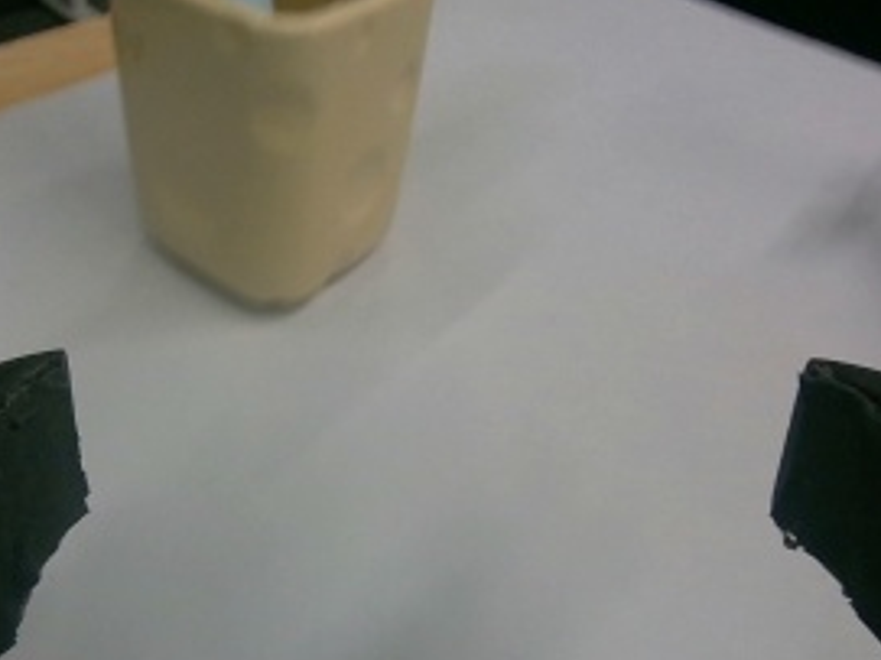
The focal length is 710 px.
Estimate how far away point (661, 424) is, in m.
0.253
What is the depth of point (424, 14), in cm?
22.1
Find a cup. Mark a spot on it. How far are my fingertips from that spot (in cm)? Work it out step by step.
Where the fingertips would meet: at (425, 395), depth ≈ 11.2 cm
Cup: at (271, 118), depth ≈ 20.2 cm
Forward = object depth − fingertip depth = 20.2 − 11.2 = 9.0 cm
Right of the fingertips ≈ -3.5 cm
Down from the fingertips ≈ -7.4 cm
Distance = √(forward² + right² + down²) = √(9.0² + (-3.5)² + (-7.4)²) = 12.2 cm
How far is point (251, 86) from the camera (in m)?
0.196
